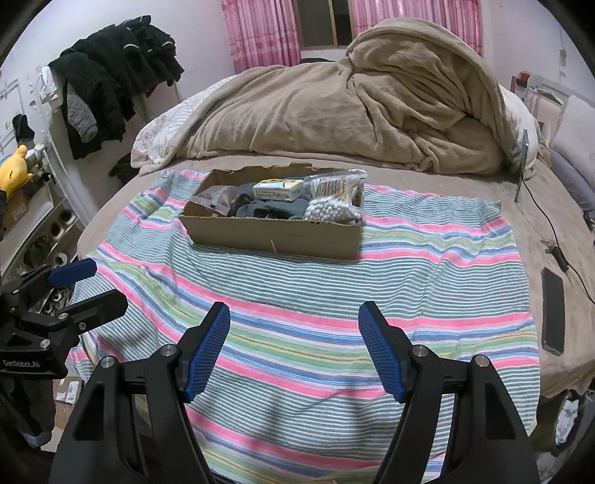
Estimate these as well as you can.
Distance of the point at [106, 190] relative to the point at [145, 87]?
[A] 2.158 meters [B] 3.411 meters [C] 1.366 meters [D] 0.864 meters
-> [D] 0.864 meters
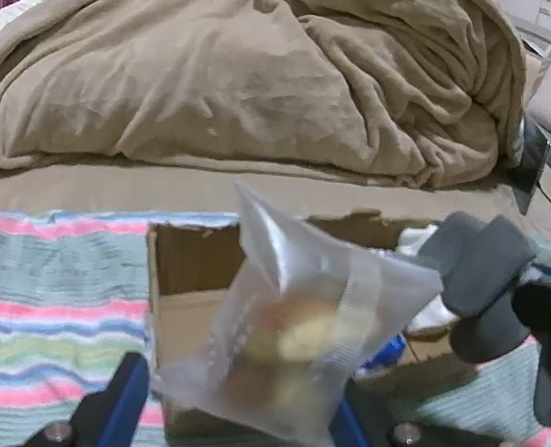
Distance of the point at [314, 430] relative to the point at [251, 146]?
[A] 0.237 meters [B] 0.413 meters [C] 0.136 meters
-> [B] 0.413 meters
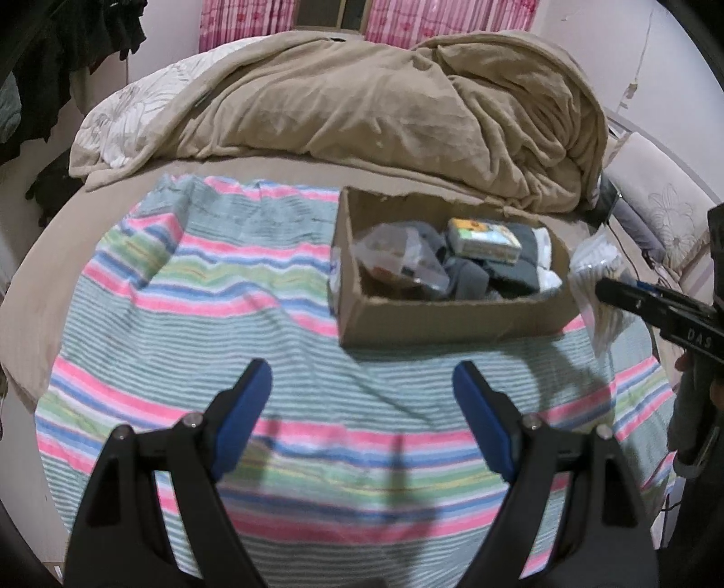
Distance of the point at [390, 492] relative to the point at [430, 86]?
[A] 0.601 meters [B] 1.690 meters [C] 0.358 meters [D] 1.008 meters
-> [A] 0.601 meters
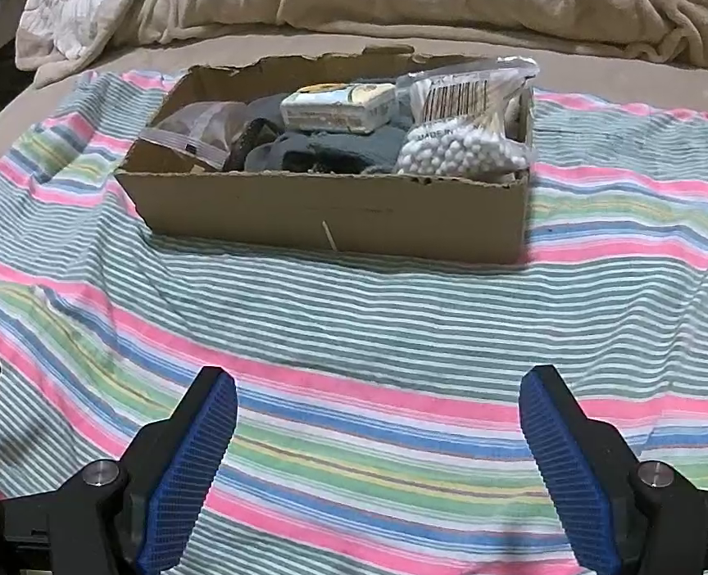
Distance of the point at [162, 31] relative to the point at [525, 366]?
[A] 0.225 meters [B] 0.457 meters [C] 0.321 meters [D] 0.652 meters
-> [D] 0.652 meters
